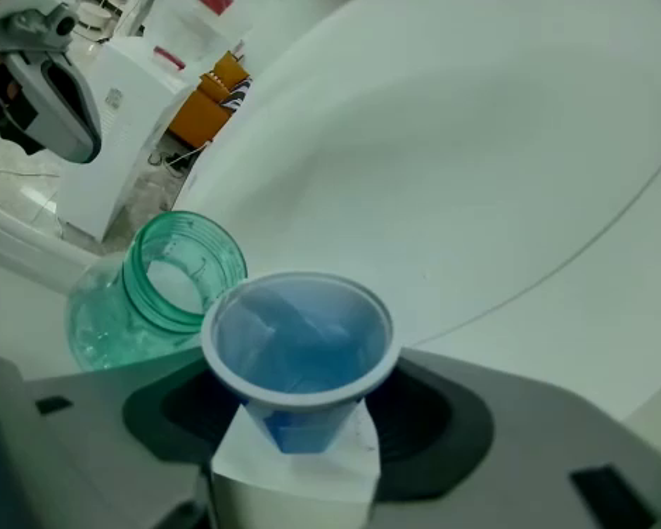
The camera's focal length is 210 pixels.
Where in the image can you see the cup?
(297, 345)

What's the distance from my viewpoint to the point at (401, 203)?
about 6.8 inches

